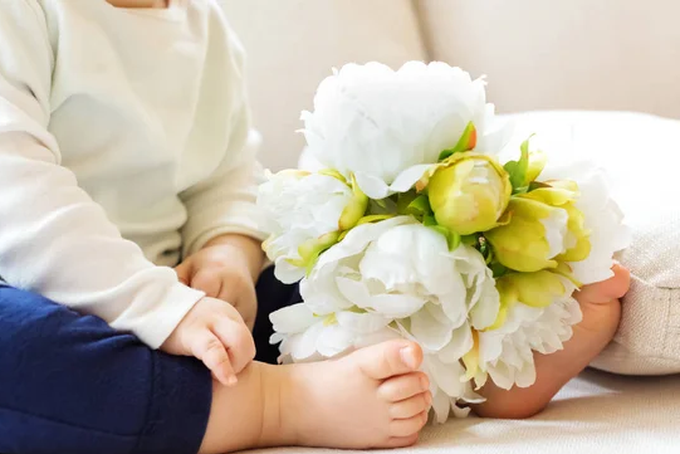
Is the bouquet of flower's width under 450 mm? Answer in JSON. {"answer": true}
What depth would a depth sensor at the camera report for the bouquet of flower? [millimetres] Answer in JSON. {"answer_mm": 1024}
